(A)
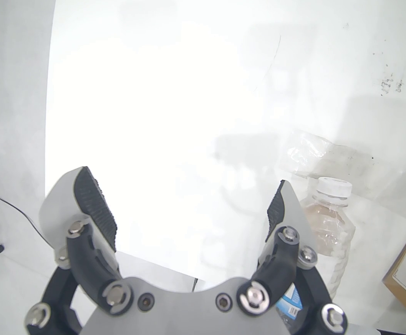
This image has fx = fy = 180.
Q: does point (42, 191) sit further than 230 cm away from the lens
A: no
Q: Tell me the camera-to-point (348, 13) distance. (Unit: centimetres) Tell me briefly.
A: Approximately 18.2 cm.
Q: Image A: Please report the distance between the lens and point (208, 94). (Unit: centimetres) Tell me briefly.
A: Somewhere near 21.4 cm.
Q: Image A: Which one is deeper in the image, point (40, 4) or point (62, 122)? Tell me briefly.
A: Point (40, 4) is the farther one.
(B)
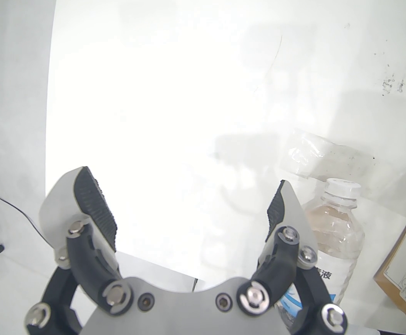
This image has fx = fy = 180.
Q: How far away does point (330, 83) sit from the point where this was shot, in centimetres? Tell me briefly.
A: 19.8 cm from the camera.
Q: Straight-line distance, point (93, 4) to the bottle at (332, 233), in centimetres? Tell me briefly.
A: That's roughly 36.8 cm.
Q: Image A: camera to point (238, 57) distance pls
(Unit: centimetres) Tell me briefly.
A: It's 20.2 cm away.
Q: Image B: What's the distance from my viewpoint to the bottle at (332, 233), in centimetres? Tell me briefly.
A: Depth: 17.7 cm.
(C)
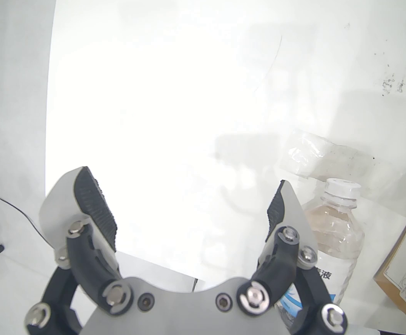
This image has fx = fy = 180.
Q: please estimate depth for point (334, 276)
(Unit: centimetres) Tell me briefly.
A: Around 17.2 cm.
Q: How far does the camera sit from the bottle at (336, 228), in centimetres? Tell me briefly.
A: Close to 17.7 cm.
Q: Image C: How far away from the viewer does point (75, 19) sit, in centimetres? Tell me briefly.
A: It's roughly 20.9 cm from the lens.
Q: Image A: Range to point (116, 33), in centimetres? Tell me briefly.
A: I'd estimate 20.9 cm.
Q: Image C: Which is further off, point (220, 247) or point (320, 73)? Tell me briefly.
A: Point (220, 247) is the more distant one.
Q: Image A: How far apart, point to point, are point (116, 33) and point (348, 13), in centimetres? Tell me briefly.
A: Straight line: 25.4 cm.
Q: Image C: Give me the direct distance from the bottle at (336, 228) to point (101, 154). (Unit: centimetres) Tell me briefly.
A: I'd say 28.9 cm.
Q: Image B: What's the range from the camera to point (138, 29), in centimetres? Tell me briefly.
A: Around 20.6 cm.
